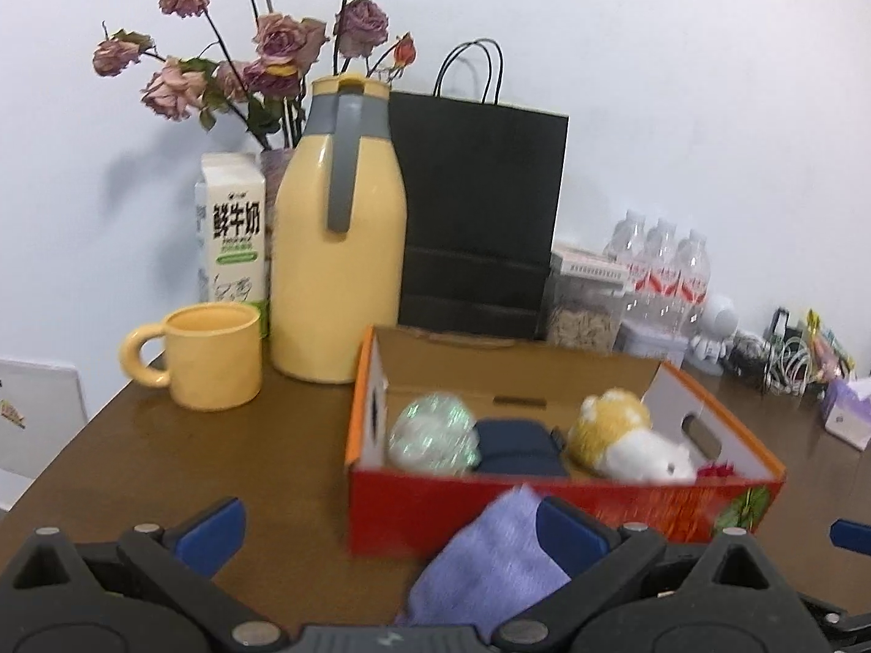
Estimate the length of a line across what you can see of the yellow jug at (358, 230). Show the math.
Actual size: about 12.8 cm
Edges: (276, 223), (405, 234)
Size in pixels = sqrt((405 - 276)^2 + (234 - 223)^2) = 129 px
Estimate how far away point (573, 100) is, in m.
0.545
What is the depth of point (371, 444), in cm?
29.9
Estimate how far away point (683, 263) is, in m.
0.616
